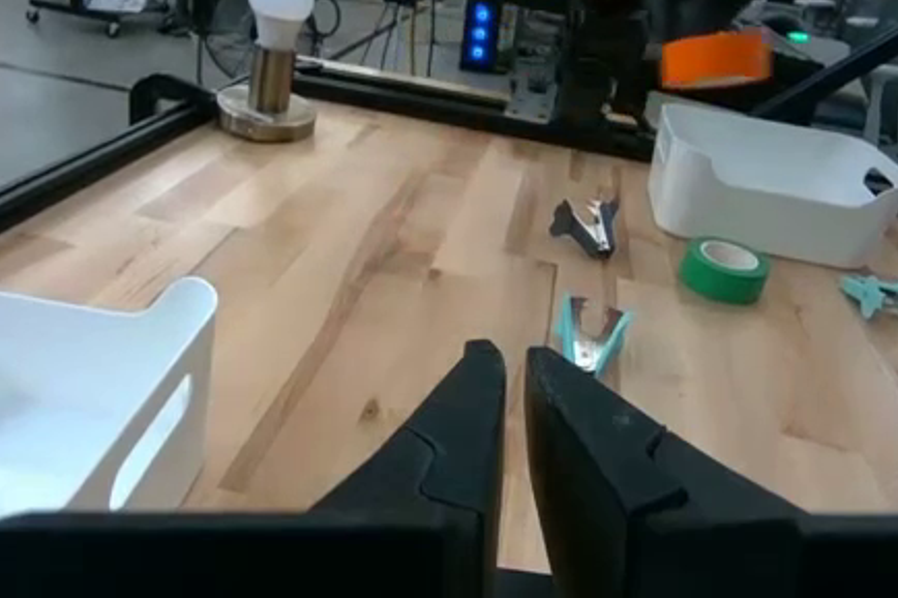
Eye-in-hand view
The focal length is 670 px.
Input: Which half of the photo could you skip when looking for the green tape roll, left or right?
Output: left
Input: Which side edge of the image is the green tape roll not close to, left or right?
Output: left
